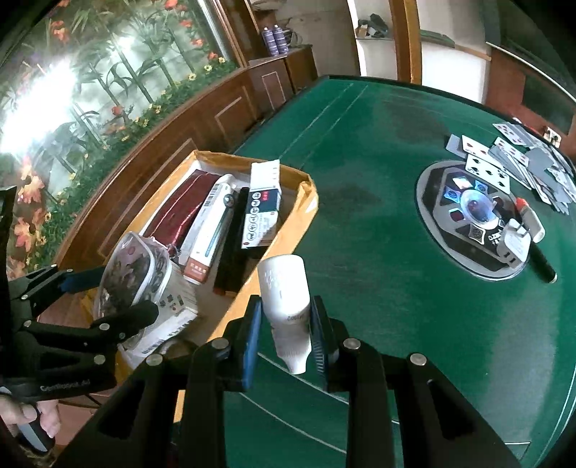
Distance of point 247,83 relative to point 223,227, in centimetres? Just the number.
124
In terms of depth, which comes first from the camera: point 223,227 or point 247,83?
point 223,227
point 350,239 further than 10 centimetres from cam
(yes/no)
yes
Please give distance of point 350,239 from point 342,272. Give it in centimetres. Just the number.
4
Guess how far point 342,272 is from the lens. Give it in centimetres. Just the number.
22
